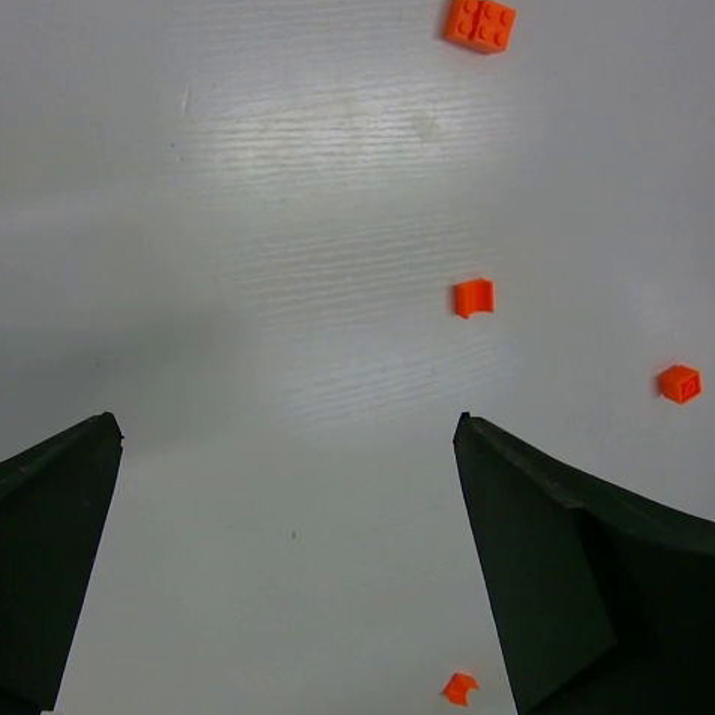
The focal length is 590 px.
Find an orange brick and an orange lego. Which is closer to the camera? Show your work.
Orange brick: pixel (474, 296), depth ≈ 28.6 cm
Orange lego: pixel (681, 384), depth ≈ 34.4 cm
Compare the depths: 28.6 < 34.4
Answer: orange brick
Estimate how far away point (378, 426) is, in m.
0.297
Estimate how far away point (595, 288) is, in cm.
31.4
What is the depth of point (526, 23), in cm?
25.5
